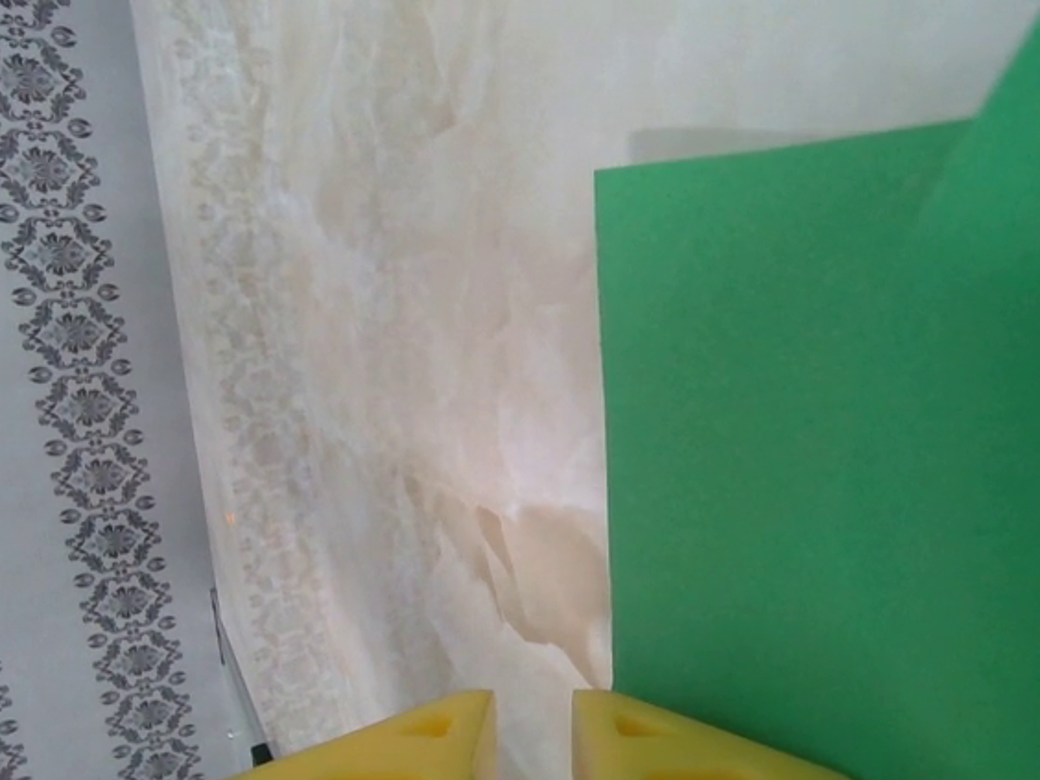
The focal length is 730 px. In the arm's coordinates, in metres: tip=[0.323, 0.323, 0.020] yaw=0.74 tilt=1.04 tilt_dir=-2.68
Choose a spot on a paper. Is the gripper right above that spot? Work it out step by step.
Paper: at (847, 461)
Going straight down, the gripper lands at: (619, 695)
Error right in the picture ≈ 0.034 m
Error up in the picture ≈ 0.040 m
Picture right, in the arm's axes = (cos(yaw), sin(yaw)) = (cos(0.74), sin(0.74)) = (0.738, 0.674)
Picture up, in the arm's axes = (-sin(yaw), cos(yaw)) = (-0.674, 0.738)
Move = error right × picture right + error up × picture up = 0.034 × (0.738, 0.674) + 0.040 × (-0.674, 0.738) = (-0.002, 0.052) m
New position = tip + move = (0.323, 0.323) + (-0.002, 0.052) = (0.321, 0.375) m
Length of the move = √((-0.002)² + 0.052²) = 0.052 m
Lined up (within 0.02 m)? 0.052 ≥ 0.02, so no
